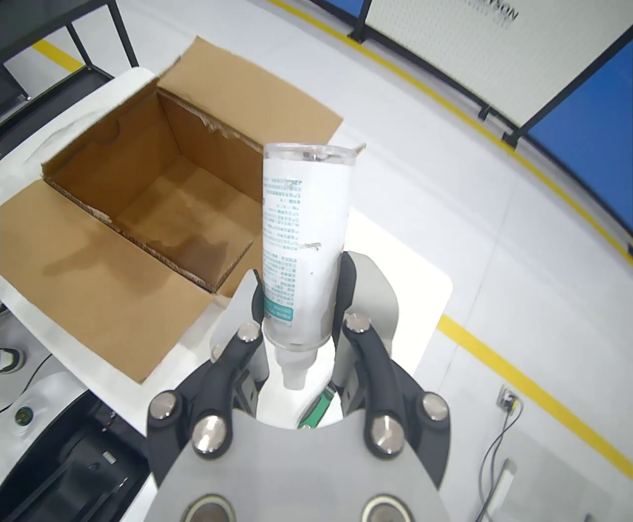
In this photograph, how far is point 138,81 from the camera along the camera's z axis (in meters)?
0.59

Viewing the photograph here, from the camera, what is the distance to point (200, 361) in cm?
41.4

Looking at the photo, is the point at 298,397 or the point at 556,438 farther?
the point at 556,438

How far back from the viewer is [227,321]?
96 millimetres

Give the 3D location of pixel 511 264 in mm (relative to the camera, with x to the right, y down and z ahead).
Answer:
(1256, 30, 1425)

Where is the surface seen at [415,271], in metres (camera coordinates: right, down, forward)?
(0.240, 0.029, 0.541)

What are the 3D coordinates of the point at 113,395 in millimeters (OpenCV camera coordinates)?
(-321, 222, 374)

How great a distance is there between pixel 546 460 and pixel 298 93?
1.98 metres

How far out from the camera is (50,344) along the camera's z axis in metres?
0.38

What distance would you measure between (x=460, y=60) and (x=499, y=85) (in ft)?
1.10

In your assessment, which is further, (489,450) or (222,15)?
(222,15)

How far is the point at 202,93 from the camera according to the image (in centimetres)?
39.0

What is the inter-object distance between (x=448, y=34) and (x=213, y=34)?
165.9 centimetres

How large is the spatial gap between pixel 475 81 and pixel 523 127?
50.8 cm

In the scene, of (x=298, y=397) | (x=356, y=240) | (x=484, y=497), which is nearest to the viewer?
(x=298, y=397)

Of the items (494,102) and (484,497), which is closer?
(484,497)

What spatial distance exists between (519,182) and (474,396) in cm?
158.7

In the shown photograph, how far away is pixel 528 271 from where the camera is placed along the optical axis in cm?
143.7

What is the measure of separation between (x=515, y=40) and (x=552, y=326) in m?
1.82

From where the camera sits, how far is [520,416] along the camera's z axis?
1.16 metres

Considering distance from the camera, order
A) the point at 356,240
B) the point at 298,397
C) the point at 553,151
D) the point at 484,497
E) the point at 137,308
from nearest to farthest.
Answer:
the point at 137,308, the point at 298,397, the point at 356,240, the point at 484,497, the point at 553,151

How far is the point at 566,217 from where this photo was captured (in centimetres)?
169.1

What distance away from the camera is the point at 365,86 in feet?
5.49
